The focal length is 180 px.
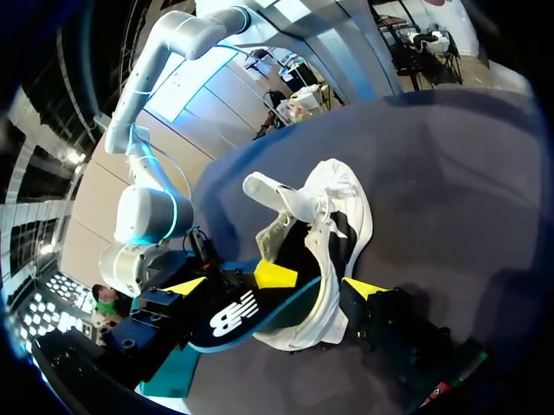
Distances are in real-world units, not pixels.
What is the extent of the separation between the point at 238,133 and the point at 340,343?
265.5 centimetres

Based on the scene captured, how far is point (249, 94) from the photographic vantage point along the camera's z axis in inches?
94.14

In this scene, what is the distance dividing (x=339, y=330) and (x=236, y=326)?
143 mm

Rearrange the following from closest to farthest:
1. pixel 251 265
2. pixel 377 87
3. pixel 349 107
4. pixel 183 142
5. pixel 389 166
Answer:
1. pixel 251 265
2. pixel 389 166
3. pixel 349 107
4. pixel 377 87
5. pixel 183 142

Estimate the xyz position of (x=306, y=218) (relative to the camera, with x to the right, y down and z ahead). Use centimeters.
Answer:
(3.0, 0.6, 17.4)

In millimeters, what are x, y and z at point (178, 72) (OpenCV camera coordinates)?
(-986, -1429, 1258)

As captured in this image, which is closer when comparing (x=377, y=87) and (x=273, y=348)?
(x=273, y=348)

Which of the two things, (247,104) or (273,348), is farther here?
(247,104)

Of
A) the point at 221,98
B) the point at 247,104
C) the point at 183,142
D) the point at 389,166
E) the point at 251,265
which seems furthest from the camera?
the point at 247,104

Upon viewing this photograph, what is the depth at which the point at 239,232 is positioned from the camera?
0.460 metres

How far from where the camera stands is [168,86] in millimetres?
1310

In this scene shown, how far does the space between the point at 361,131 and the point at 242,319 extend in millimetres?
398

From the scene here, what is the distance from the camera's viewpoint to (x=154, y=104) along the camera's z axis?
1360 mm

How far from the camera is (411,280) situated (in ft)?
0.549

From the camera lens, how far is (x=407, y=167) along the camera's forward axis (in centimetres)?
23.5

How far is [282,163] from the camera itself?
0.478m

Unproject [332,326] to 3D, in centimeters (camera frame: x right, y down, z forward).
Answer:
(6.9, 13.8, 18.1)

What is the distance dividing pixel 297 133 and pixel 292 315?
485mm

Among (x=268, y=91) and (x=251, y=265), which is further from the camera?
(x=268, y=91)

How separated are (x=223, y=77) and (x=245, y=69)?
0.567 m

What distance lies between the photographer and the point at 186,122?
1.868m

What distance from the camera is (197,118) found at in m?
1.954

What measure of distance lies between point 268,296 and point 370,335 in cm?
10.4
